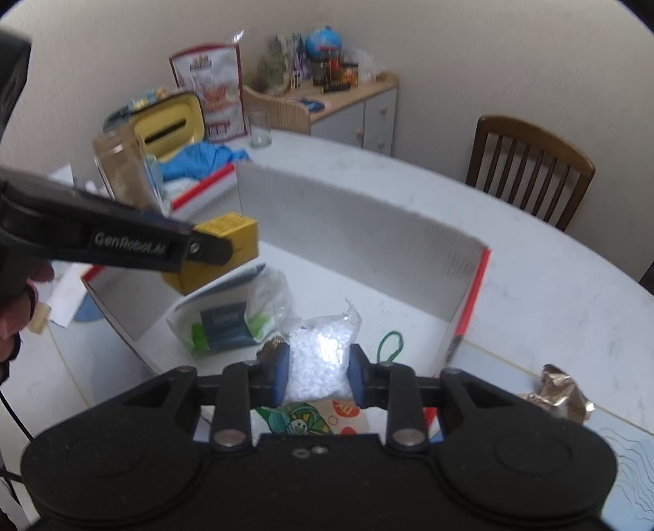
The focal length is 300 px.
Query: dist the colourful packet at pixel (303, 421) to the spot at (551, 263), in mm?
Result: 406 mm
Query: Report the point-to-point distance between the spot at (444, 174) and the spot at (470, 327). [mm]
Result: 1008 mm
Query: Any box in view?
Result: yes
